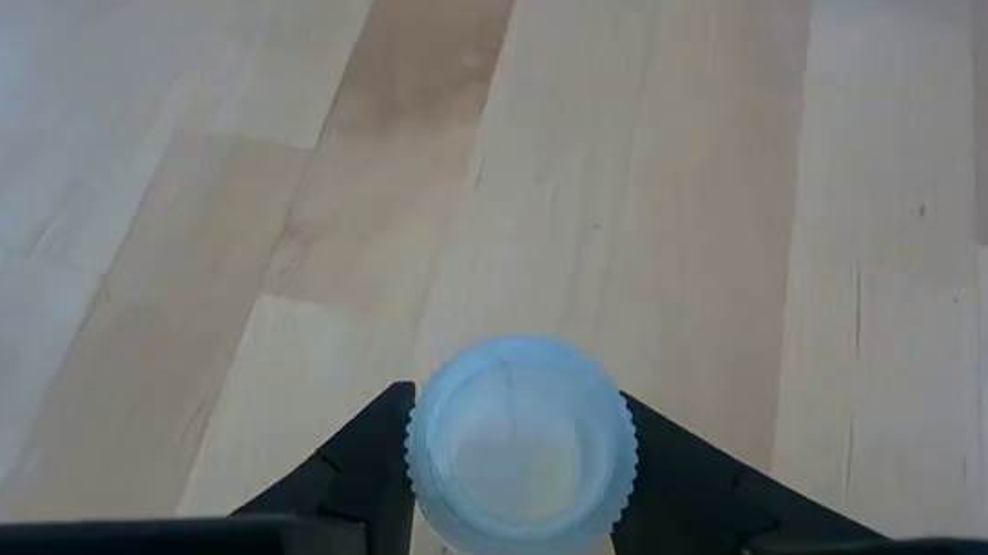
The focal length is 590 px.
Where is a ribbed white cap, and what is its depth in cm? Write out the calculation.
Location: (524, 450)
Edge pixels: (406, 452), (635, 452)
Apparent size = 635 - 406 = 229 px
Actual size ≈ 3.1 cm
Distance = focal length · actual size / apparent size = 590 · 3.1 / 229 = 8.0 cm
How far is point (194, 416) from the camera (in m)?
0.156
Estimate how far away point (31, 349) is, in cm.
16.6
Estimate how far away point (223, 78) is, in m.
0.195
